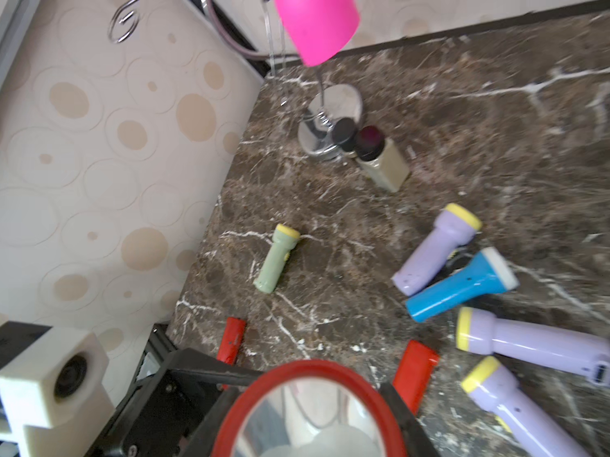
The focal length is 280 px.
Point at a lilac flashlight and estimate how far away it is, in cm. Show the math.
Location: (488, 384)
Opposite edges: (526, 450), (554, 421)
Size in the image = sqrt((554 - 526)^2 + (450 - 421)^2) = 40 px
Real size: about 3.6 cm
Depth = focal length * real size / size in the image = 280 * 3.6 / 40 = 25.2 cm
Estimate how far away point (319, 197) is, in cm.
51.9
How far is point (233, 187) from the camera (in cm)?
69.3
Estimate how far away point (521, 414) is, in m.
0.257
